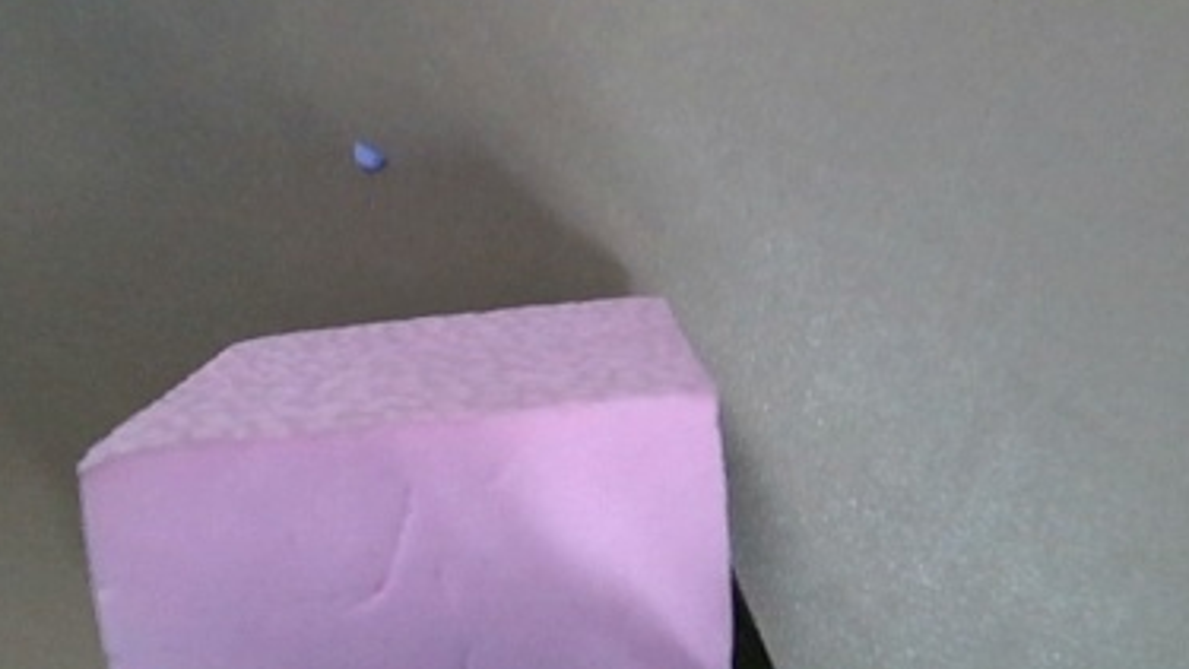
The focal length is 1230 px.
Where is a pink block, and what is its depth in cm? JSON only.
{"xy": [413, 578], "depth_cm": 11.4}
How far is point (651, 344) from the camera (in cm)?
14.5
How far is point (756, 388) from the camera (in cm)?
18.6
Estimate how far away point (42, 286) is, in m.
0.185
